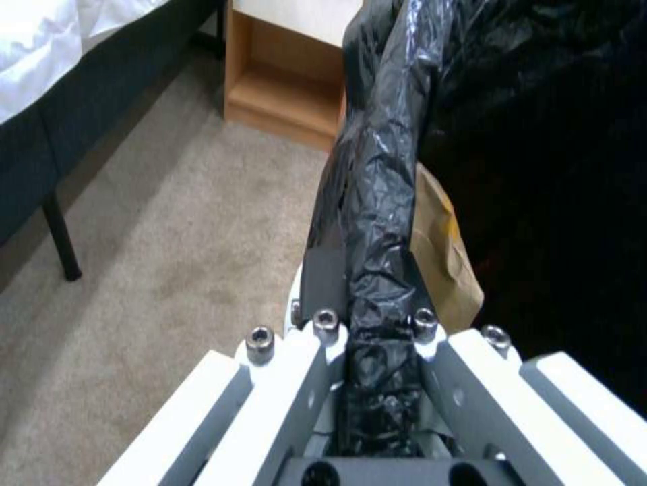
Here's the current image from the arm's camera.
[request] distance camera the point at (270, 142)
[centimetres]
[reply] 107.3 centimetres
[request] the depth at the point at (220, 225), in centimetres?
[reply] 81.5 centimetres
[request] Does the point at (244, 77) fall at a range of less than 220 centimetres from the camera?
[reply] yes
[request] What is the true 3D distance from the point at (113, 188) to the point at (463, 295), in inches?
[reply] 33.6 inches
